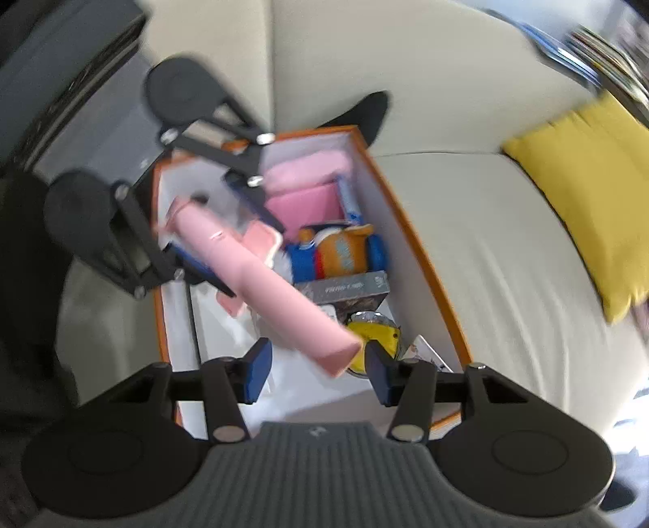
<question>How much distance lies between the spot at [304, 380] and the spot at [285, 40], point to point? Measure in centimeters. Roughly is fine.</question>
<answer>44 cm</answer>
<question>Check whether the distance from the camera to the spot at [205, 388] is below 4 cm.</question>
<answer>No</answer>
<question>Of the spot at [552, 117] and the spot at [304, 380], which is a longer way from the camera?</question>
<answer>The spot at [552, 117]</answer>
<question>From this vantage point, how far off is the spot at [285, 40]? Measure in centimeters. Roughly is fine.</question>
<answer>34 cm</answer>
